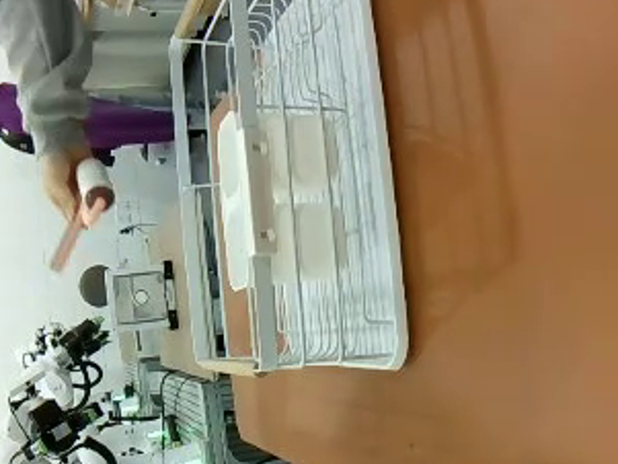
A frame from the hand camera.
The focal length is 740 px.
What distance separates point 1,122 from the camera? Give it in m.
3.76 metres
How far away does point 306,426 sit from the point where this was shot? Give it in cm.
103 centimetres
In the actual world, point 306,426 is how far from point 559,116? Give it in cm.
68 centimetres
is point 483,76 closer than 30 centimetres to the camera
no
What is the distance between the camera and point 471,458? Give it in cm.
60 centimetres
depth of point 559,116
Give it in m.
0.48 metres
